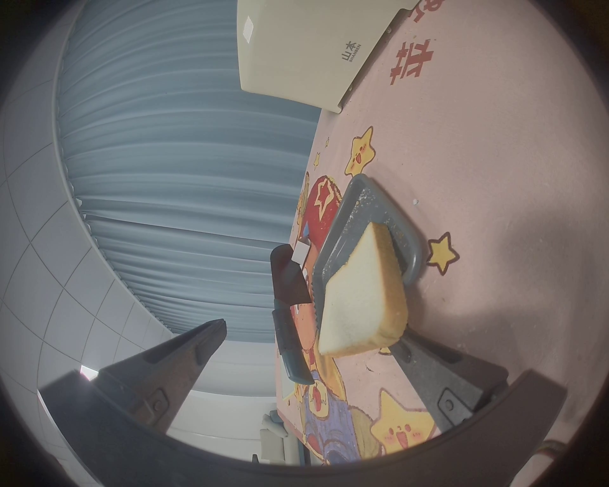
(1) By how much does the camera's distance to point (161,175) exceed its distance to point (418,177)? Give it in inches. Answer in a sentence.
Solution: Point (161,175) sits deeper in the scene than point (418,177), by 27.7 inches.
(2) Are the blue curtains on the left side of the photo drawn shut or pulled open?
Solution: The blue curtains are drawn shut.
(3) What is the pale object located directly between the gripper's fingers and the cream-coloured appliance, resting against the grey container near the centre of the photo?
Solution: It is a slice of bread.
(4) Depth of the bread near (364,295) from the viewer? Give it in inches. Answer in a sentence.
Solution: From the lens, the bread near (364,295) is about 3.3 inches away.
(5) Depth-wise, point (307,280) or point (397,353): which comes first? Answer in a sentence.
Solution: Between point (307,280) and point (397,353), the one that comes first in depth is point (397,353).
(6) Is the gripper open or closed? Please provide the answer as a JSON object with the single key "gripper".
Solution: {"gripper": "open"}
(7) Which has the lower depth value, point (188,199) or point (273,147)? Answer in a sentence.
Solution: Checking point (188,199) against point (273,147), the one with less depth is point (273,147).
